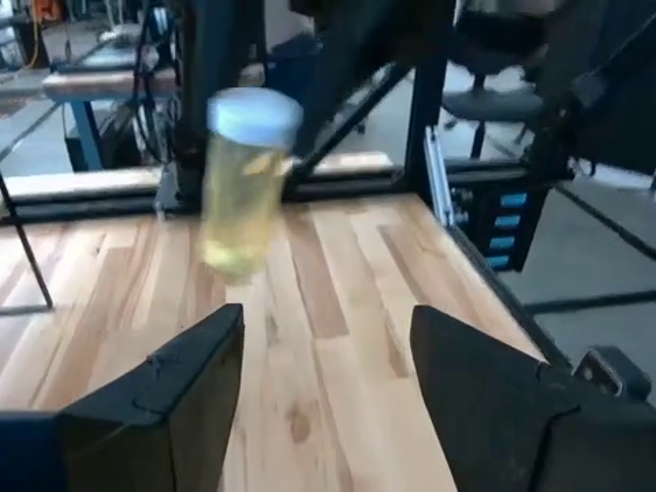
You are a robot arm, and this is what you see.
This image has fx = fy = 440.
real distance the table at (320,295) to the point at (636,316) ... 67.8 inches
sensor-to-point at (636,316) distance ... 69.3 inches
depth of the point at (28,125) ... 134.9 inches
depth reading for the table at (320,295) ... 20.5 inches
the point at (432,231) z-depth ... 25.4 inches
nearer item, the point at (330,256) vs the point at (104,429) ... The point at (104,429)
